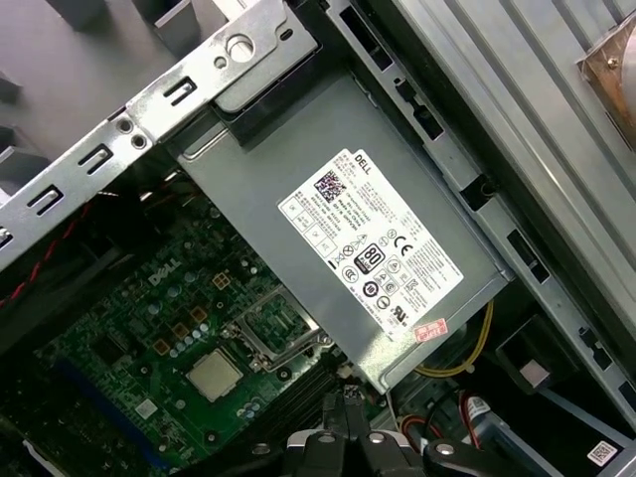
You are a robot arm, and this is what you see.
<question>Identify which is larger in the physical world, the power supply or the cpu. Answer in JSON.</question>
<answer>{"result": "power supply"}</answer>
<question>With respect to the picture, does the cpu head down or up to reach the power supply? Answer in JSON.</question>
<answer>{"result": "up"}</answer>
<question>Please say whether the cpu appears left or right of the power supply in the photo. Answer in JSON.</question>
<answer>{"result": "left"}</answer>
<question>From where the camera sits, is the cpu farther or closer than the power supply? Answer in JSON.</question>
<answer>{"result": "farther"}</answer>
